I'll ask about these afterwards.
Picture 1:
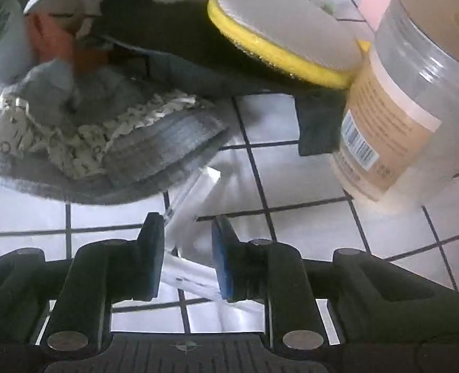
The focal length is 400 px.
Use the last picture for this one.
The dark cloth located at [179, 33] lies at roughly 8.1 in from the camera.
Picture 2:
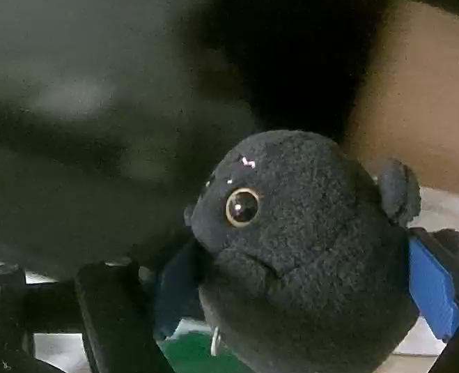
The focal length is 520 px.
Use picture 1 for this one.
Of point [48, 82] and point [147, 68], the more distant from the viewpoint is point [147, 68].
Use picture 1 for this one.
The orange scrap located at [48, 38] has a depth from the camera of 6.8 in.
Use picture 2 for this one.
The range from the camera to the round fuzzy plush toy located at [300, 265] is 4.8 in.
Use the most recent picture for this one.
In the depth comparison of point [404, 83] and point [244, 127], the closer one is point [244, 127].
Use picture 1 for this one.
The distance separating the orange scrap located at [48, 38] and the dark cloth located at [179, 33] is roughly 2.8 in.
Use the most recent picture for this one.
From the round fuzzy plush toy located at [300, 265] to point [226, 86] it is 7.0 in.
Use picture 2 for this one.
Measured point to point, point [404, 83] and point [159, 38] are 8.9 in apart.
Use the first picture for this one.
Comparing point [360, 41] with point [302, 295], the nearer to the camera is point [302, 295].
